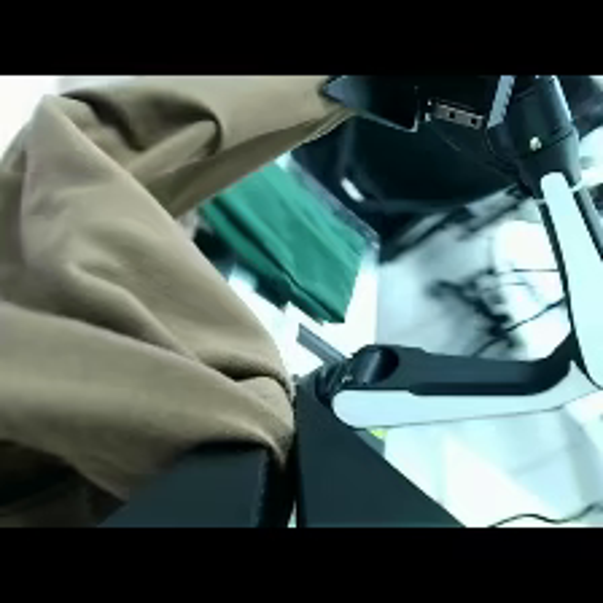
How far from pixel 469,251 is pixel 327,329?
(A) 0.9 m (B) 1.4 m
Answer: (A) 0.9 m
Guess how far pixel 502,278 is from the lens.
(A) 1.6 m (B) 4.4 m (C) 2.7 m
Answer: (A) 1.6 m
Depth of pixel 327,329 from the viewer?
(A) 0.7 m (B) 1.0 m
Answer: (B) 1.0 m
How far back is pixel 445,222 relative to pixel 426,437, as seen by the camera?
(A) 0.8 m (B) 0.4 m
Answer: (A) 0.8 m
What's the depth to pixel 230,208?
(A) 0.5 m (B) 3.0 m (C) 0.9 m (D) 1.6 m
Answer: (C) 0.9 m
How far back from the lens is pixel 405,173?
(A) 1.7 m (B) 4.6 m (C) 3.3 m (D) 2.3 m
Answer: (A) 1.7 m
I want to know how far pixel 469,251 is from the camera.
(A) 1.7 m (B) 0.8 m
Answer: (A) 1.7 m
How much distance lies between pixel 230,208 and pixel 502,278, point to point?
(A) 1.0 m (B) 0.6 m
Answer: (A) 1.0 m
